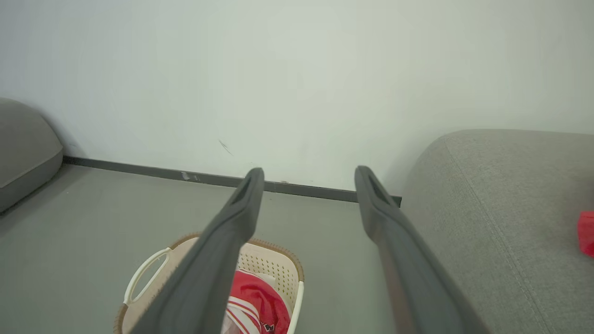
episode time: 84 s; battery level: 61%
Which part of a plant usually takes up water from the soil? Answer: The roots
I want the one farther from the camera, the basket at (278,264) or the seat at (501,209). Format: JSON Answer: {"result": "basket"}
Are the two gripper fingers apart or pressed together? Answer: They're apart.
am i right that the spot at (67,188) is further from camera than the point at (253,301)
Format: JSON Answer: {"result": true}
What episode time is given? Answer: 84 s
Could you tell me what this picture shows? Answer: Two dark gripper fingers reach out over a grey floor, with a beige basket holding something red and white, grey upholstered furniture on both sides and a pale wall behind.
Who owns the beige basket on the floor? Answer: The photo can't tell me who owns it.
